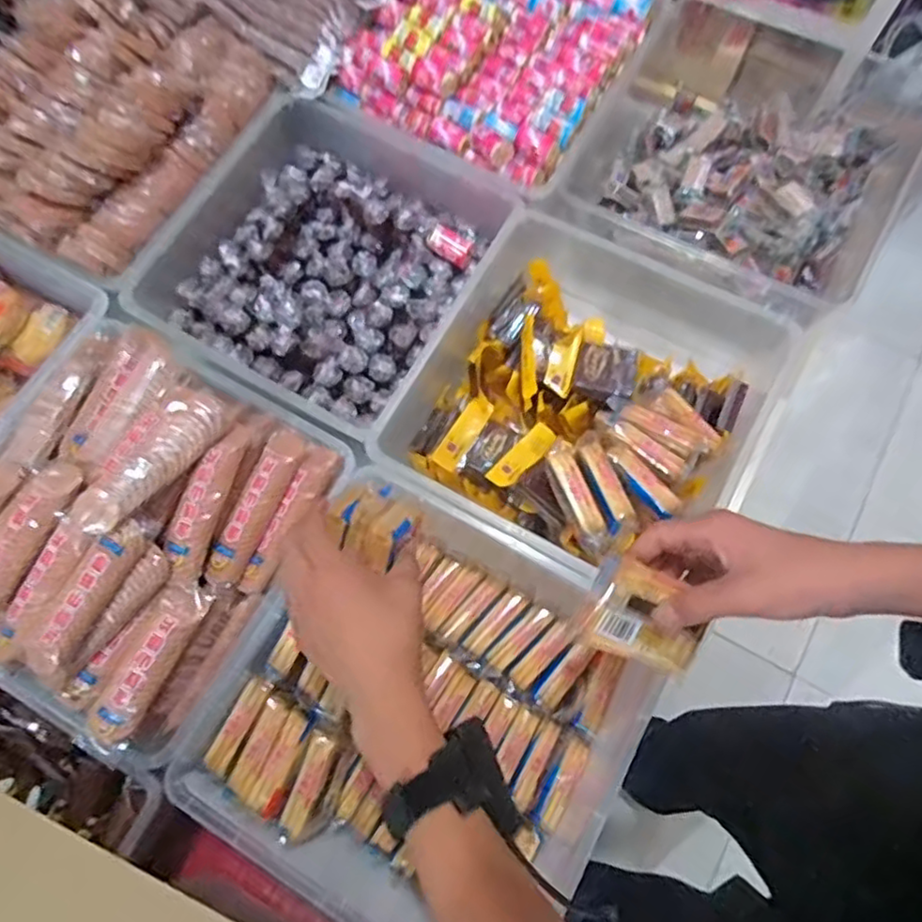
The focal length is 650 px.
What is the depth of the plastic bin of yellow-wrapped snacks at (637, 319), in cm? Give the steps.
Endpoints: (425, 349), (747, 483)
Physical size: about 34.0 cm
Size in the image = sqrt((747 - 425)^2 + (483 - 349)^2) = 349 px
Distance from the camera = focal length * physical size / size in the image = 650 * 34.0 / 349 = 63.3 cm
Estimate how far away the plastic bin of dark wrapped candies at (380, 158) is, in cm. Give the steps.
Endpoints: (119, 302), (514, 191)
Physical size: about 40.8 cm
Size in the image = sqrt((514 - 119)^2 + (302 - 191)^2) = 410 px
Distance from the camera = focal length * physical size / size in the image = 650 * 40.8 / 410 = 64.7 cm
